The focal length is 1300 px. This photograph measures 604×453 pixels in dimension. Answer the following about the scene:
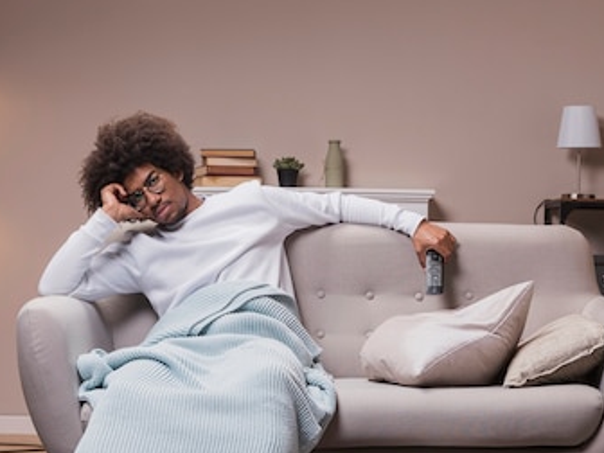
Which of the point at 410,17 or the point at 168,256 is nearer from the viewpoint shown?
the point at 168,256

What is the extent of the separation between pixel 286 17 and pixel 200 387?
8.20 ft

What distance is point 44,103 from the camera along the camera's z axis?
4821 millimetres

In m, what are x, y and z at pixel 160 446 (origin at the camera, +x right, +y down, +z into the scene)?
(-0.27, 0.42, 2.44)

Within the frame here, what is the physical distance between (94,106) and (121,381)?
2.42 meters

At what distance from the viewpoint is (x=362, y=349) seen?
3.11m

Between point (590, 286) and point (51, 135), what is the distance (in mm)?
2298

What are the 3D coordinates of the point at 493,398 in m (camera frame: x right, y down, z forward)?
(0.41, 0.37, 2.76)

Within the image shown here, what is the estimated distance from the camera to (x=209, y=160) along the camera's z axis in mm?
4611

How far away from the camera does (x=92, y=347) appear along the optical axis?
298 cm

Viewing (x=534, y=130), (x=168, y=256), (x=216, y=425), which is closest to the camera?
(x=216, y=425)

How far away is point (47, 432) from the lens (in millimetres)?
2743

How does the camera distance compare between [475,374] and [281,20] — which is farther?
[281,20]

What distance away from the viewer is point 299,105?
4795mm

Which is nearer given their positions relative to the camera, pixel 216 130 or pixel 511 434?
pixel 511 434

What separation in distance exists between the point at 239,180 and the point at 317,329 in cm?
142

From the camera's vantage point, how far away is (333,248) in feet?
10.9

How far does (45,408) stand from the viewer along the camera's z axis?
273 cm

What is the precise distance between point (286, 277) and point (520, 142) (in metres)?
1.83

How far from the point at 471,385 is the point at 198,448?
2.42 ft

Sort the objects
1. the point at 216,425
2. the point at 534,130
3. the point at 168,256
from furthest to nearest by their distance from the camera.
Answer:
1. the point at 534,130
2. the point at 168,256
3. the point at 216,425

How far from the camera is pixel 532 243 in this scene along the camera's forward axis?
3.31m

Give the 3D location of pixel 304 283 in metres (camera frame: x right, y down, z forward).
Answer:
(0.01, 0.14, 3.29)
